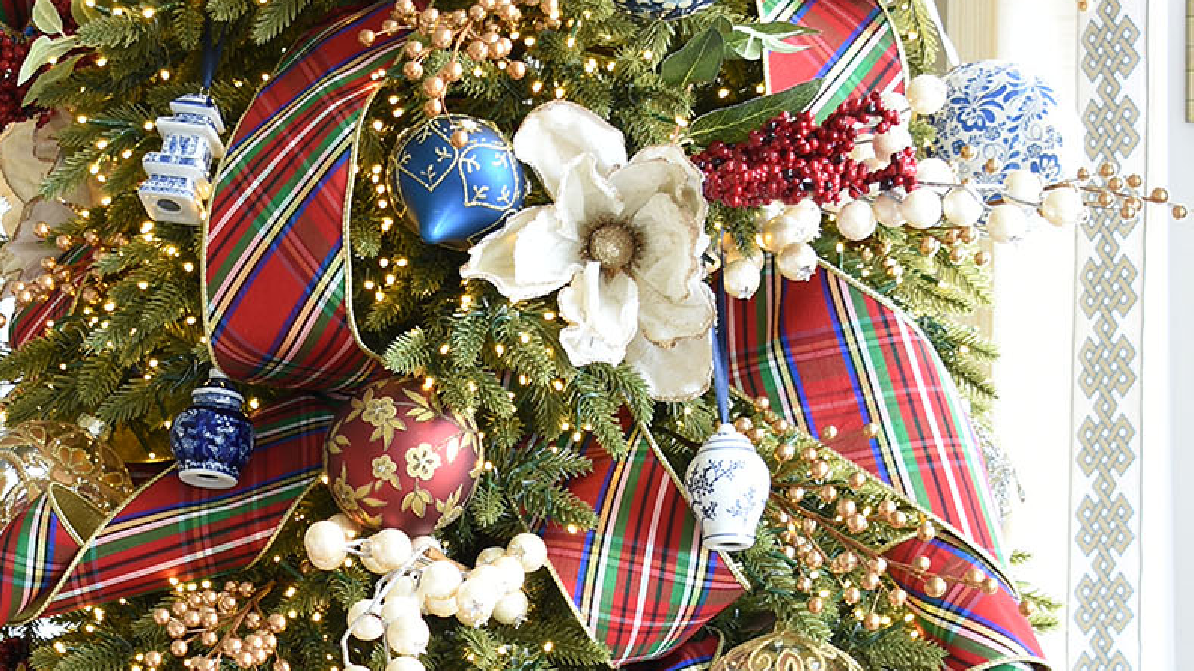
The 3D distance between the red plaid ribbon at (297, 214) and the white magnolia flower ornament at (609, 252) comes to 0.19 m.
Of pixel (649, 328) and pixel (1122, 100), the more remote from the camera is pixel (1122, 100).
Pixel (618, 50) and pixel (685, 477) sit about 0.26 m from each other.
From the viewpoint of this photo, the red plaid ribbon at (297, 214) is 1.97 m away.
